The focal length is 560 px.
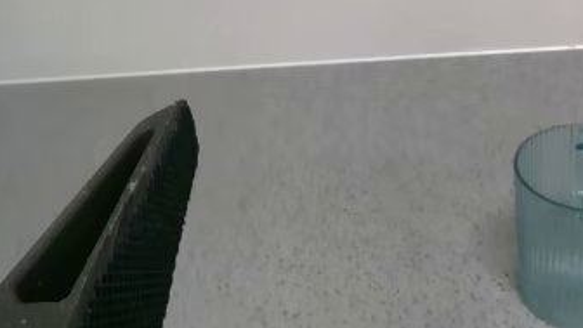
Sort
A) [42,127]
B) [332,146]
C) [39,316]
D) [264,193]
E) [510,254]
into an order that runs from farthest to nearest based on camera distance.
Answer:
[42,127], [332,146], [264,193], [510,254], [39,316]

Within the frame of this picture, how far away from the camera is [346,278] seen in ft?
1.387

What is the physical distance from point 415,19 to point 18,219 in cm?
47.9

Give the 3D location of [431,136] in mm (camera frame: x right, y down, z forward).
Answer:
(141, -28, 548)

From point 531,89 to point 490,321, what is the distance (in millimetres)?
316

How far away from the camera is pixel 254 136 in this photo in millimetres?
613

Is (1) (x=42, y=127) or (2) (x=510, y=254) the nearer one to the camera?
(2) (x=510, y=254)

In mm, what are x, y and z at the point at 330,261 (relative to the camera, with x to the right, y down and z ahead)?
(32, 75, 440)

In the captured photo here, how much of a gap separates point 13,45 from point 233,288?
577 mm

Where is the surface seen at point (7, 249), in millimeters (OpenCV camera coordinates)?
(-250, 75, 535)

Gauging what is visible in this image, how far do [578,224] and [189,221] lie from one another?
333 mm

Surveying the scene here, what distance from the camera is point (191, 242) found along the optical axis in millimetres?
492

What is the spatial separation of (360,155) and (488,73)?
20.7cm

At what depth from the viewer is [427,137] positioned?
0.549 m

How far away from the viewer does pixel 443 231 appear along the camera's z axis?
44.0 centimetres

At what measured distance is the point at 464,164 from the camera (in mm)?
503

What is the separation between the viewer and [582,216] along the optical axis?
0.291 m

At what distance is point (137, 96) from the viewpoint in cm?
75.0

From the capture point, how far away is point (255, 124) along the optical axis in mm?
633

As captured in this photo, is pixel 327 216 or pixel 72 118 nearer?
pixel 327 216

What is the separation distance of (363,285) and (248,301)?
0.085 meters

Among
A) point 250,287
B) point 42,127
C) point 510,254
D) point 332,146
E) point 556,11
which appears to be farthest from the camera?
point 42,127

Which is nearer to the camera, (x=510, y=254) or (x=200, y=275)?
(x=510, y=254)
